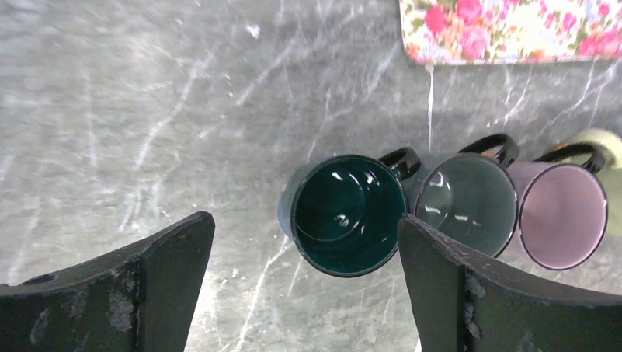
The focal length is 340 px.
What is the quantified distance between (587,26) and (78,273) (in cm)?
50.6

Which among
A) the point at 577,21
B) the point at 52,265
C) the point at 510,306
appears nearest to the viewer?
the point at 510,306

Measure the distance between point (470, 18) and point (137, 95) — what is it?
1.093 ft

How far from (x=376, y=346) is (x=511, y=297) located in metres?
0.323

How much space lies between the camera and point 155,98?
29.3 cm

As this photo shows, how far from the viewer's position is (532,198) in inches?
13.44

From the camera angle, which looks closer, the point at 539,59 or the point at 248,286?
the point at 248,286

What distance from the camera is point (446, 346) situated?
92 millimetres

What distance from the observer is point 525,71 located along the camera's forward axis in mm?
362

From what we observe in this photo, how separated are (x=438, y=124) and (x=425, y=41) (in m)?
0.084

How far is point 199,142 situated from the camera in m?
0.302

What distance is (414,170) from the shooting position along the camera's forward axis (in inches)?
10.31

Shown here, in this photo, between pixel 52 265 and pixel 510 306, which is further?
pixel 52 265

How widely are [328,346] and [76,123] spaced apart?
30.8cm

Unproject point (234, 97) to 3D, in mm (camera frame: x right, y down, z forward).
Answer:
(-69, -71, 306)

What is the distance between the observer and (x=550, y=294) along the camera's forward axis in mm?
61

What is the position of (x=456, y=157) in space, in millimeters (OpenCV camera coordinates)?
(108, -14, 244)

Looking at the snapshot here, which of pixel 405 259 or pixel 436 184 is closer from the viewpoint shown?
pixel 405 259

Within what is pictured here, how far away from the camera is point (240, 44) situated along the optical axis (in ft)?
0.998

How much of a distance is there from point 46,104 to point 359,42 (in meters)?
0.278

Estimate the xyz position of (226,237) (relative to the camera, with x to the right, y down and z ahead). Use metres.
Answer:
(-0.078, 0.057, 0.310)

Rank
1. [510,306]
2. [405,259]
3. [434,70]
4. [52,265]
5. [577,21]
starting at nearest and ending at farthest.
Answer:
[510,306] < [405,259] < [52,265] < [434,70] < [577,21]

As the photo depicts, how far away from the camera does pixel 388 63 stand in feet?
1.088
